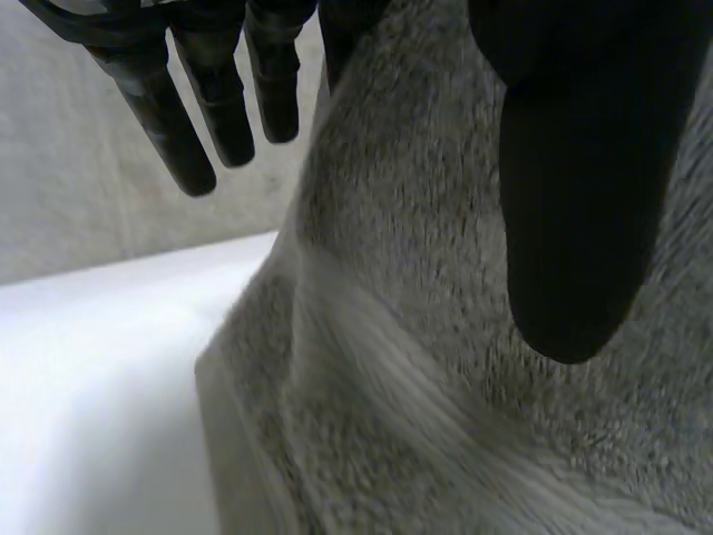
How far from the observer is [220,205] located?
614 mm

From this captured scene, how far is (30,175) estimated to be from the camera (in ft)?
1.591

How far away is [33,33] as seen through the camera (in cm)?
46.7

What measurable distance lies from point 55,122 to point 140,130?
8.9cm

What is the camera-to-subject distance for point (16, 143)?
1.553ft

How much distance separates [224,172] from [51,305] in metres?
0.285

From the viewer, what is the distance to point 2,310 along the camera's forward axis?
0.405m

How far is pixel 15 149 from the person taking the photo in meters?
0.474

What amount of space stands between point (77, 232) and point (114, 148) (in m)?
0.110

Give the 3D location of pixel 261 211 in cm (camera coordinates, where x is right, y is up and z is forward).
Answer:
(-14.4, 9.0, 65.3)

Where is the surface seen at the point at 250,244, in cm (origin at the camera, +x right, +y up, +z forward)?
(-14.3, 3.5, 58.3)

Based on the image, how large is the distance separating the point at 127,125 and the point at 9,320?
0.271 meters

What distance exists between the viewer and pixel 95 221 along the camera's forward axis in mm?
529

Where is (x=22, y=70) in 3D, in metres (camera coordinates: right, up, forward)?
(-0.360, 0.216, 0.466)

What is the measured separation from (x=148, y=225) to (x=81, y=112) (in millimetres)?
149

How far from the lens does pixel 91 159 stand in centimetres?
51.6

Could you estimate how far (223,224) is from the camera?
622 mm

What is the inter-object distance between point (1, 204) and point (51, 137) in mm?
91
